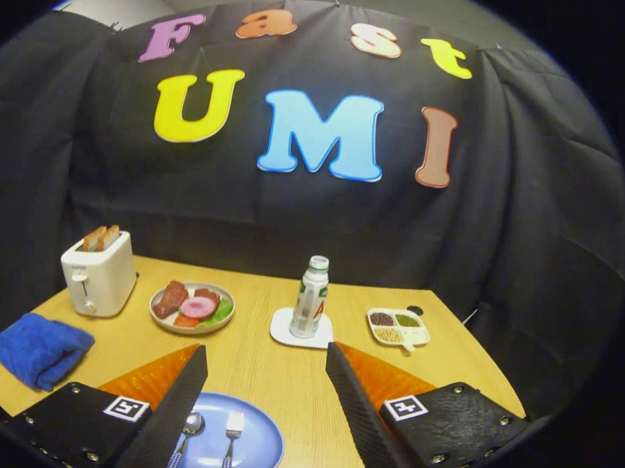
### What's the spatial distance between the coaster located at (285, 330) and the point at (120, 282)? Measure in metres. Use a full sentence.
Measured in 3D, the distance from the coaster located at (285, 330) to the point at (120, 282) is 0.388 m.

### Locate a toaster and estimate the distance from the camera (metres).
(99, 274), 0.331 m

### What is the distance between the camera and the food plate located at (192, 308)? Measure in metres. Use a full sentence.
The image puts the food plate located at (192, 308) at a depth of 0.448 m.

